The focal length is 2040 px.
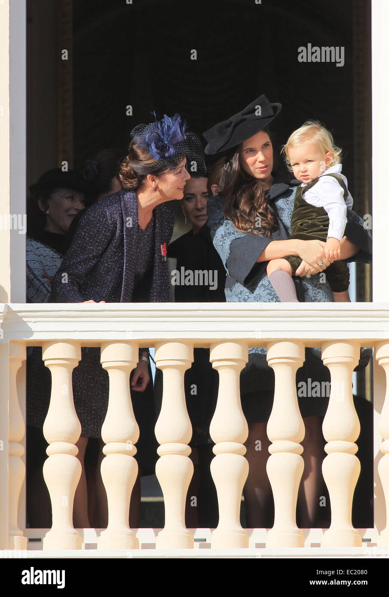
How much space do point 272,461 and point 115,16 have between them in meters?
6.09

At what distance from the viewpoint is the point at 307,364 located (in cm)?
817

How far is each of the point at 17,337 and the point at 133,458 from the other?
1.83 ft

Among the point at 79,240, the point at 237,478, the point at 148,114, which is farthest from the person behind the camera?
the point at 148,114

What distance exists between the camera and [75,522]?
7.73 m

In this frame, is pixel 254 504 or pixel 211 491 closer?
pixel 254 504

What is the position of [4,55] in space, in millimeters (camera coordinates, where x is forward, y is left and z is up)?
(7082, 661, 845)

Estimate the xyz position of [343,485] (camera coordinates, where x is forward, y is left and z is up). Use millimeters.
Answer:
(6629, -483, -609)

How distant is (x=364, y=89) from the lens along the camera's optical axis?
39.7ft

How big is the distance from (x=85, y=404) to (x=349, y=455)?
164 centimetres

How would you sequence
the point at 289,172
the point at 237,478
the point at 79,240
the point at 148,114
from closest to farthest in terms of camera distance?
the point at 237,478 < the point at 79,240 < the point at 289,172 < the point at 148,114

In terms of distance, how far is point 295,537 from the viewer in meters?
6.57

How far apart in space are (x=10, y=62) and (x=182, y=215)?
5321 mm

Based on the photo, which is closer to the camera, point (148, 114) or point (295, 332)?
point (295, 332)

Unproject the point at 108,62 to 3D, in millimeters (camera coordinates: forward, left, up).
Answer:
(12281, 515, 1421)

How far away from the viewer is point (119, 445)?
661 centimetres

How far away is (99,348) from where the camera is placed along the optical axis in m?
8.04

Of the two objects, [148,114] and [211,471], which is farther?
[148,114]

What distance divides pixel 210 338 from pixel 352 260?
177 centimetres

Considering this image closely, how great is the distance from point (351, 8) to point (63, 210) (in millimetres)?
3347

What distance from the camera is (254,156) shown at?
331 inches

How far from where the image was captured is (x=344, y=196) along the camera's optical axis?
8.12m

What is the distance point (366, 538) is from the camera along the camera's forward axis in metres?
7.03
